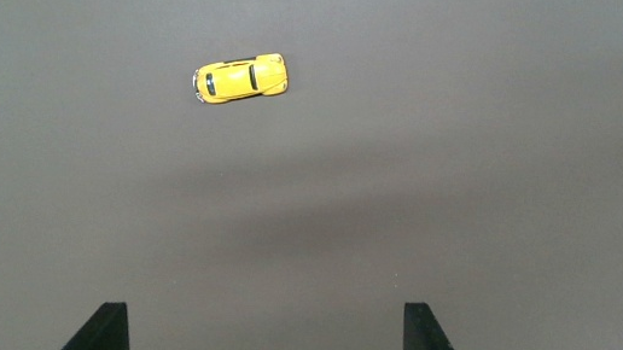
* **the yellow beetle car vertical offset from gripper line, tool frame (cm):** up: 9.0
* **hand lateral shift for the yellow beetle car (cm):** left: 6.8
